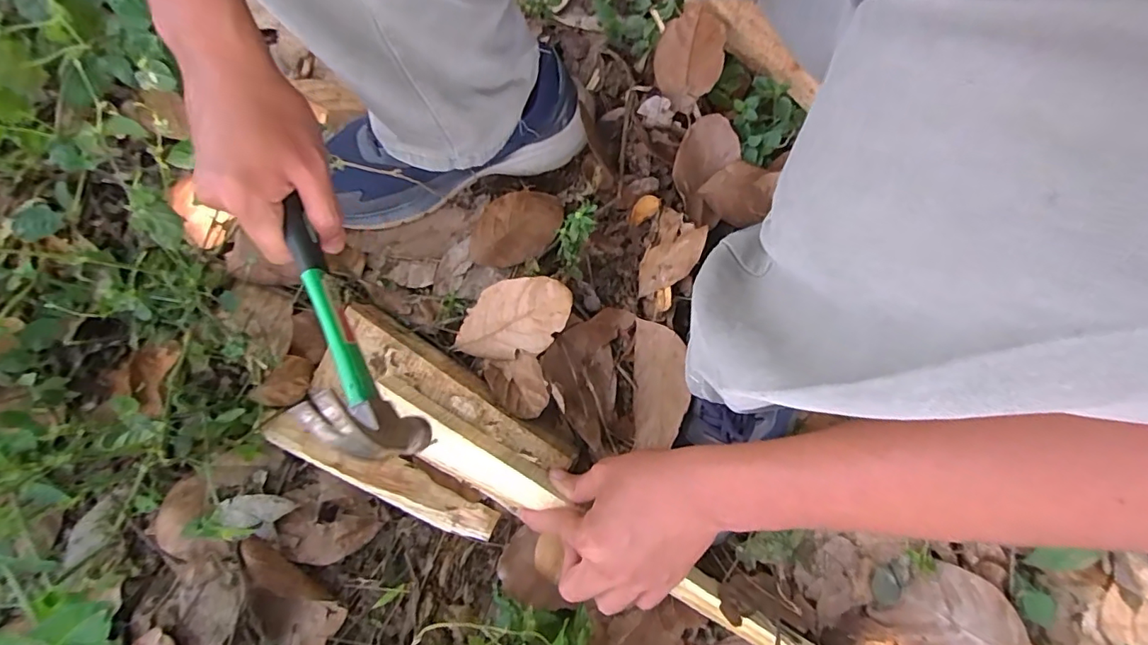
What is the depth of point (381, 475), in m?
0.435
